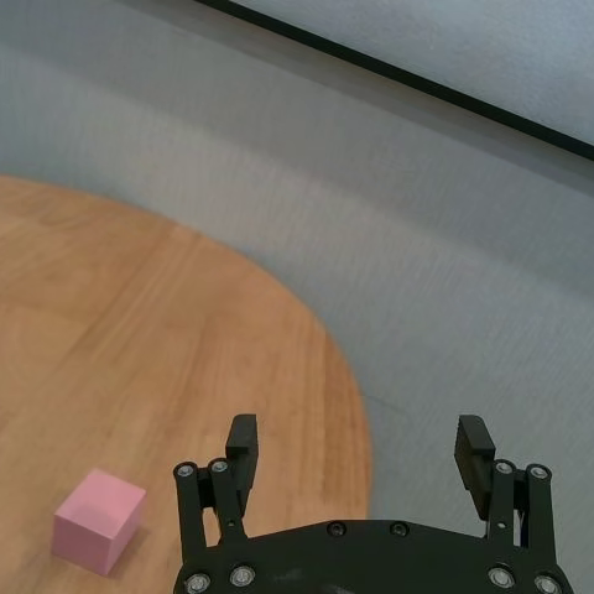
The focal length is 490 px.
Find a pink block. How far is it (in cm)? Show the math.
Position in the image: (95, 522)
Edge pixels: (62, 504), (131, 537)
Apparent size = sqrt((131 - 62)**2 + (537 - 504)**2) = 76 px
Physical size ~ 3.7 cm
Depth = focal length * physical size / apparent size = 490 * 3.7 / 76 = 23.9 cm
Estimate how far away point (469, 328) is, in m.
0.552
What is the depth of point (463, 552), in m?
0.104
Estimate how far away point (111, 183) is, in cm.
60.3
